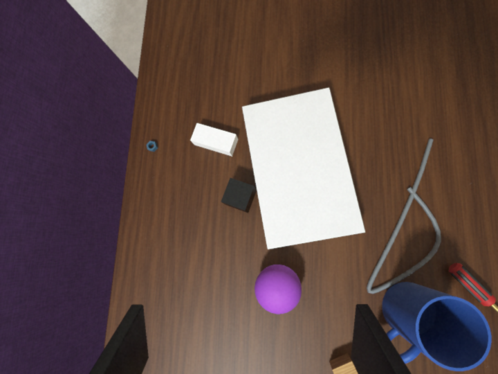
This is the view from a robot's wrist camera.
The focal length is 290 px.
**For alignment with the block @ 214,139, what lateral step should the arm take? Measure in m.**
0.057 metres to the left.

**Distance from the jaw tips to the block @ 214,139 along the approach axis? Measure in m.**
About 0.399 metres.

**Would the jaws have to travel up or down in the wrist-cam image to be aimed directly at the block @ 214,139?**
Up.

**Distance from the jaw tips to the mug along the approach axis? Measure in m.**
About 0.253 metres.

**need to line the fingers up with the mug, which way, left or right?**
Right.

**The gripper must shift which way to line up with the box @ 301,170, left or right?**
Right.

